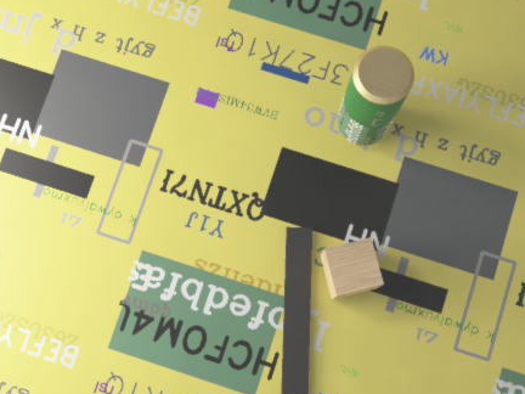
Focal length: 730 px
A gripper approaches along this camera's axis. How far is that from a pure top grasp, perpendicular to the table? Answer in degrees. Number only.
12
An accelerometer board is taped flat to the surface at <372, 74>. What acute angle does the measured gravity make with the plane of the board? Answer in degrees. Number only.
90
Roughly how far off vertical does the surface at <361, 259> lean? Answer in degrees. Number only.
90
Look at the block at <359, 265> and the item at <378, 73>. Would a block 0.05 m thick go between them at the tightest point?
yep
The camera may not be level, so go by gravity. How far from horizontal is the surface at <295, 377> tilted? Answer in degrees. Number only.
0
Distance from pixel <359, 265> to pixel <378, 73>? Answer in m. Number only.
0.18
